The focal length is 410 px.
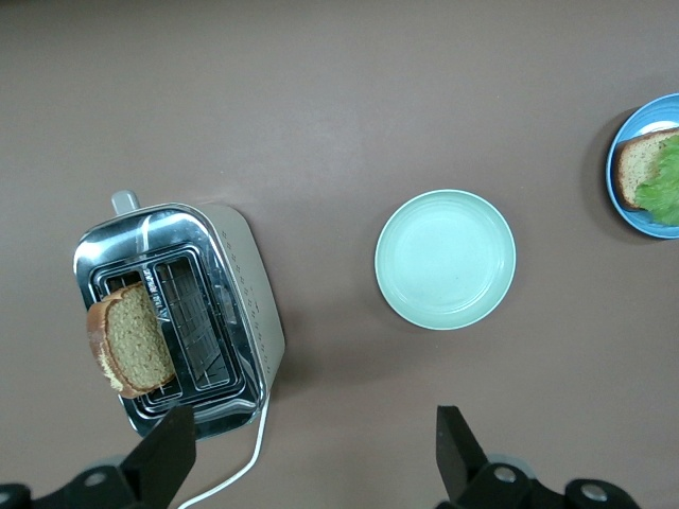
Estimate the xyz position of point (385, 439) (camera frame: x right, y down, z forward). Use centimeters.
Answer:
(6.6, 27.7, 62.9)

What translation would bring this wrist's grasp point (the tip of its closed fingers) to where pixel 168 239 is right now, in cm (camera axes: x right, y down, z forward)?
(-16.1, -8.2, 23.8)

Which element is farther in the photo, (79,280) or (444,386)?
(444,386)

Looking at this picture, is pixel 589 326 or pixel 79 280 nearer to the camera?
pixel 79 280

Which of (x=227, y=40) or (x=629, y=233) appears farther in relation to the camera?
(x=629, y=233)

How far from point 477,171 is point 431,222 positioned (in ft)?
0.32

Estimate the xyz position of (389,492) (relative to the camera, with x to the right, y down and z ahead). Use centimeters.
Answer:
(7.4, 36.6, 64.0)

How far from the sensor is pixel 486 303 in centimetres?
58.9

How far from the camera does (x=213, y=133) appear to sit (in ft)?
1.86

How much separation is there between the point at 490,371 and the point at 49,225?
26.69 inches

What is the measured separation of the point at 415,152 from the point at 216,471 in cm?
56.5

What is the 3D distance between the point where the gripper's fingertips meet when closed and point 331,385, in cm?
47.0

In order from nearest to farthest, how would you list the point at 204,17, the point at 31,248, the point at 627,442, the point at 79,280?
1. the point at 79,280
2. the point at 204,17
3. the point at 31,248
4. the point at 627,442

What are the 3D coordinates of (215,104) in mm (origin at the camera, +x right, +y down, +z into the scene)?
(-174, -213, 562)

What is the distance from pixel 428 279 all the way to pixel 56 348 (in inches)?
21.88

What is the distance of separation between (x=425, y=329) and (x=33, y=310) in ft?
1.89

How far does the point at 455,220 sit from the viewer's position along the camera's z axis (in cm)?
58.1

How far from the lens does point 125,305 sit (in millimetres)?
401

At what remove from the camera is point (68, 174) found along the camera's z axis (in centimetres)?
57.1

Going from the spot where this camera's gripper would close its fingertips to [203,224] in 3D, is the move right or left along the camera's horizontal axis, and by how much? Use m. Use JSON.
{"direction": "left", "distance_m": 0.127}

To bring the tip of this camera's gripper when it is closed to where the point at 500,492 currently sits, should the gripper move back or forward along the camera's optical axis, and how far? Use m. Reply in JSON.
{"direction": "back", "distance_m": 0.067}

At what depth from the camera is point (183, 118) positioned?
22.21 inches

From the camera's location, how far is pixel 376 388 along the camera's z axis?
0.62m

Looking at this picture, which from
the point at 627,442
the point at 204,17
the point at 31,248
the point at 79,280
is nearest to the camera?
the point at 79,280

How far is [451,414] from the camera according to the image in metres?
0.14

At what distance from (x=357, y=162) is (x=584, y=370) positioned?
18.25 inches

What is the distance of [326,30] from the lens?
0.55 m
